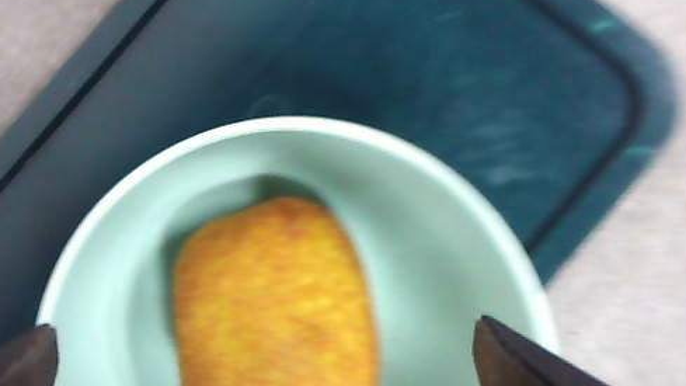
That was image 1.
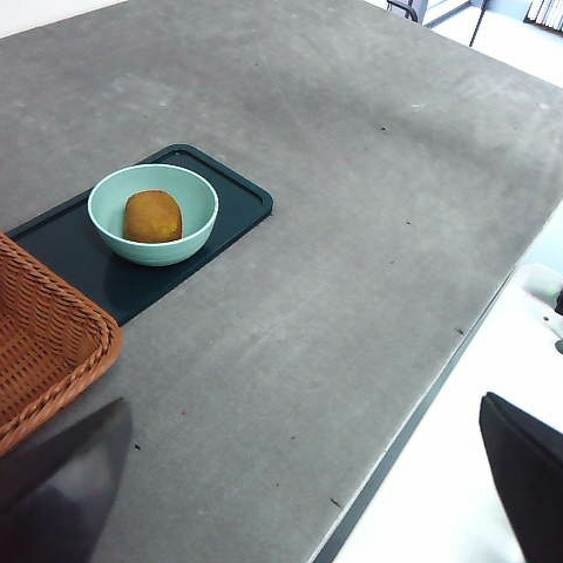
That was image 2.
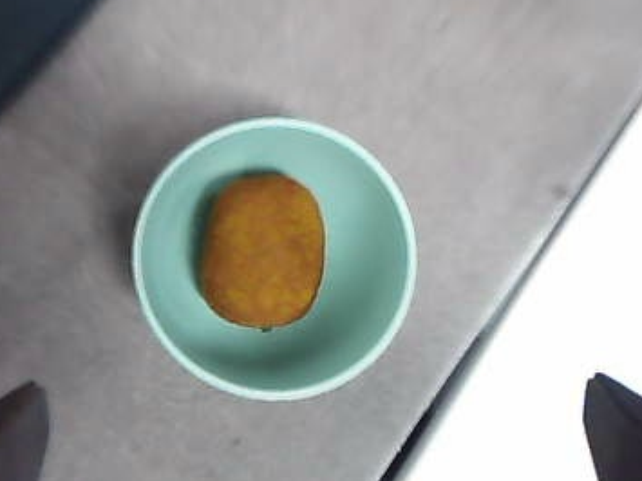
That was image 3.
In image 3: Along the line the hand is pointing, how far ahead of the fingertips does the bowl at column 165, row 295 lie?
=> 8.8in
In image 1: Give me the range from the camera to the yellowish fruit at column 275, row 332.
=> 6.3in
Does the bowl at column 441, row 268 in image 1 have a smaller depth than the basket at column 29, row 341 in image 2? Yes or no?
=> Yes
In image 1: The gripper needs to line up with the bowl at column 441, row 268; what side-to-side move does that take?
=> 1.8in to the right
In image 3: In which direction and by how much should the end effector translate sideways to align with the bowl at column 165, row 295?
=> 2.8in to the left
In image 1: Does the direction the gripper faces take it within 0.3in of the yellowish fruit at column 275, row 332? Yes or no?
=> No
